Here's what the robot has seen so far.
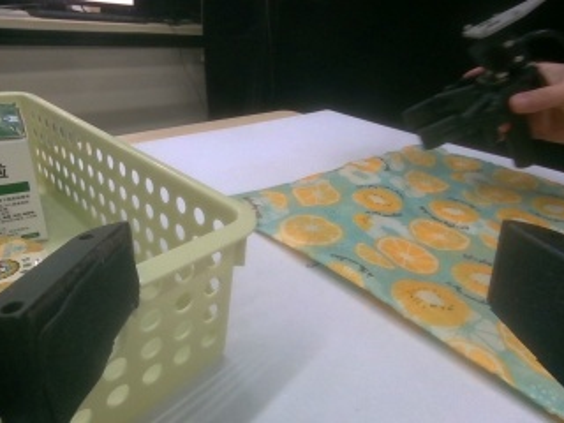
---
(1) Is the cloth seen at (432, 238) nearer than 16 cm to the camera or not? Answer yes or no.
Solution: no
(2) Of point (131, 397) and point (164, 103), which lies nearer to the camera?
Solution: point (131, 397)
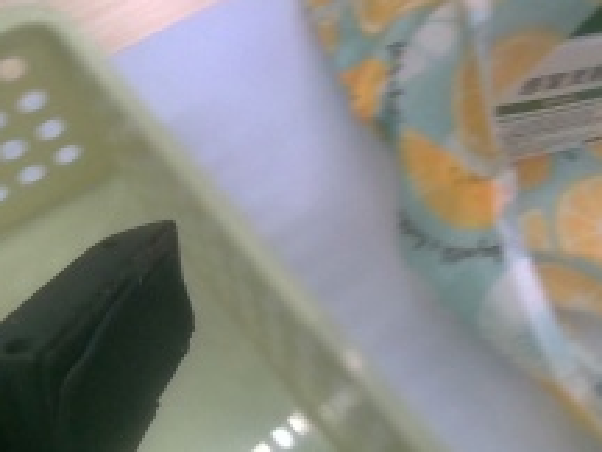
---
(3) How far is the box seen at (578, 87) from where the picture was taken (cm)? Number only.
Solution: 22.1
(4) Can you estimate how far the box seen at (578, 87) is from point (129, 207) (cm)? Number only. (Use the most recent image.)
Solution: 18.6
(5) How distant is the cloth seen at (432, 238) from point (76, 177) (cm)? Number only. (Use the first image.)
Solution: 28.3
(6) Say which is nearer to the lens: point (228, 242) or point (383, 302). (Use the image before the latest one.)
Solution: point (228, 242)
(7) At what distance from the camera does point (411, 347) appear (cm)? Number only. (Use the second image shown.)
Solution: 22.6
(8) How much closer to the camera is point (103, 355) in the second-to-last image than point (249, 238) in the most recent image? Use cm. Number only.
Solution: 8.8
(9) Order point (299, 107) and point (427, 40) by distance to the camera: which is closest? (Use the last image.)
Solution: point (427, 40)
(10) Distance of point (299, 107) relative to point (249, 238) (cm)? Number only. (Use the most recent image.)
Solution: 13.5
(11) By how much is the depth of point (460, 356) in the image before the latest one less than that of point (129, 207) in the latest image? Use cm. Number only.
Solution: 4.7
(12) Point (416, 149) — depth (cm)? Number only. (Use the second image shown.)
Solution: 17.8
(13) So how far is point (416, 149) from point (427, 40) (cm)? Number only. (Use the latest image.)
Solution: 3.3
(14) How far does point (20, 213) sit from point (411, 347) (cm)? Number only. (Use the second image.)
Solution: 16.3
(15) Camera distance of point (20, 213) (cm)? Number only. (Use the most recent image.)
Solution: 25.3
